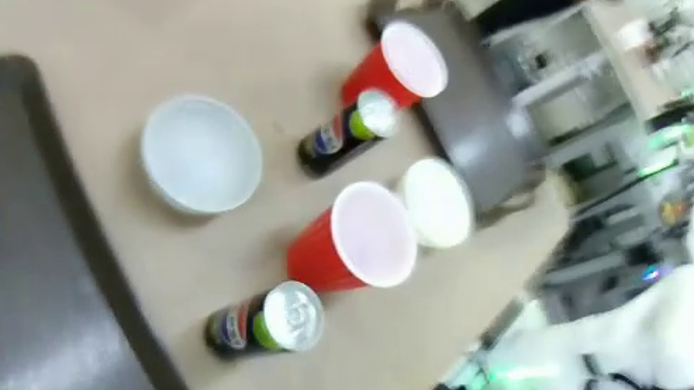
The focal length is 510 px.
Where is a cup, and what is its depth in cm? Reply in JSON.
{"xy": [358, 244], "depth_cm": 44.8}
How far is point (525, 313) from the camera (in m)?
1.006
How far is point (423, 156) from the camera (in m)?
0.713
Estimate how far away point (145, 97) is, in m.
0.456
